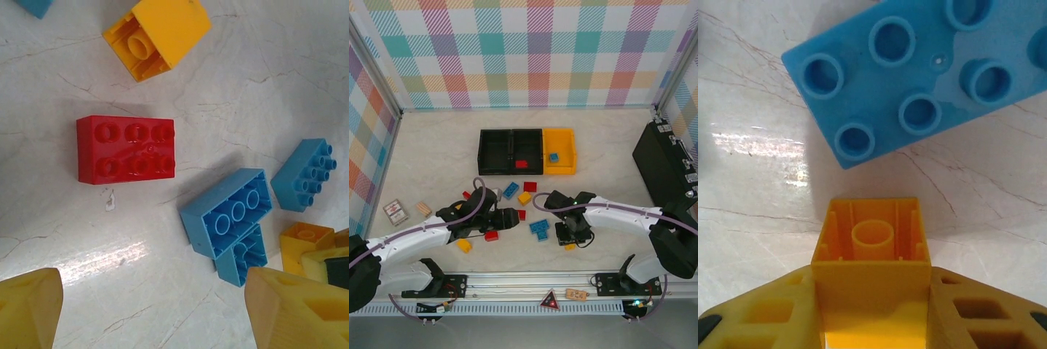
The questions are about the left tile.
What is the remaining forward travel for the fingers to reach the red brick at <126, 149>? Reply in plain English. The approach-axis offset between the TCP and the red brick at <126, 149> is 6.2 cm.
Please state the horizontal and vertical adjustment that aligns the gripper's axis with the red brick at <126, 149>. Reply in plain English. Depth aside, aligning with the red brick at <126, 149> needs a move of 1.3 cm to the left and 2.3 cm up.
